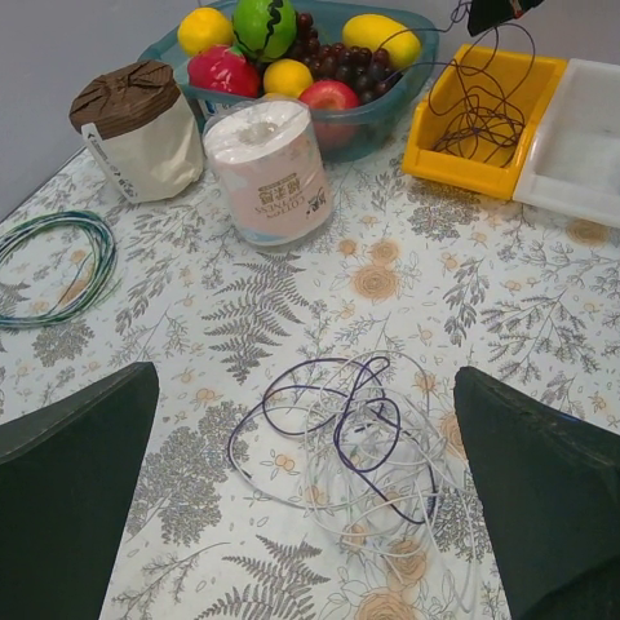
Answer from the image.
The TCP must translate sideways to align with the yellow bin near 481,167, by 175 millimetres to the right.
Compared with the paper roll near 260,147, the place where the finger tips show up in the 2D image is lower.
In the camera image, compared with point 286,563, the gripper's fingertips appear higher.
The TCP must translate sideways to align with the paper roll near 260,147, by 45 millimetres to the left.
